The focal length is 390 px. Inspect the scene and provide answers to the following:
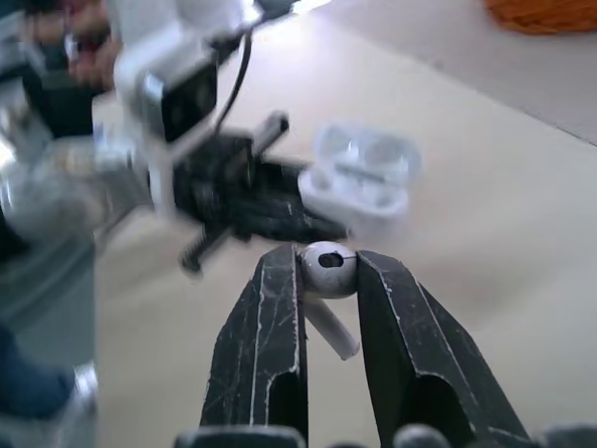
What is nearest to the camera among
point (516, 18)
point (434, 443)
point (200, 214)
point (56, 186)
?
point (434, 443)

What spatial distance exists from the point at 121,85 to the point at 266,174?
0.09 m

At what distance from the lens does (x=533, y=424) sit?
0.17m

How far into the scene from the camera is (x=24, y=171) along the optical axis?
0.915 feet

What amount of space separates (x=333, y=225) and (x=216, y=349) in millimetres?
128

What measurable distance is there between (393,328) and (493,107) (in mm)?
339

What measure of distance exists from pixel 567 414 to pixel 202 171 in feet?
0.71

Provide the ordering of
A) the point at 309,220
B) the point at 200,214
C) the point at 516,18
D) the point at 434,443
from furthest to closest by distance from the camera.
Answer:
1. the point at 516,18
2. the point at 200,214
3. the point at 309,220
4. the point at 434,443

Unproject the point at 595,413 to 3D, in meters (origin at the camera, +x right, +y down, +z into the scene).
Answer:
(0.133, 0.085, 0.173)

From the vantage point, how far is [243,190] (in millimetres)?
229

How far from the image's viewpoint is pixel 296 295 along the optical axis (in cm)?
7.3

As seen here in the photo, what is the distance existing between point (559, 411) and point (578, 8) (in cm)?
34.7

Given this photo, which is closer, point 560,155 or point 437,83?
point 560,155

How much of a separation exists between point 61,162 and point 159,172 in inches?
3.93

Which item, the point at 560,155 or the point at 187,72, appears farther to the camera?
the point at 560,155

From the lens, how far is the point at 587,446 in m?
0.05

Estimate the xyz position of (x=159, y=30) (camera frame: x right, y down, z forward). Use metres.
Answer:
(-0.069, -0.096, 0.190)

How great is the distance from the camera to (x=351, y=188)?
178 millimetres

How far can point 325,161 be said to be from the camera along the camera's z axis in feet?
0.61

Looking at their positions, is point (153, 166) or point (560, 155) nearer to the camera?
point (153, 166)

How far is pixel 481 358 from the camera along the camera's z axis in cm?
6.3

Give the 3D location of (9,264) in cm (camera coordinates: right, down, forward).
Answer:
(-23.6, 3.3, 31.7)

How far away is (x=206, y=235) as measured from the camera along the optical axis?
0.730ft
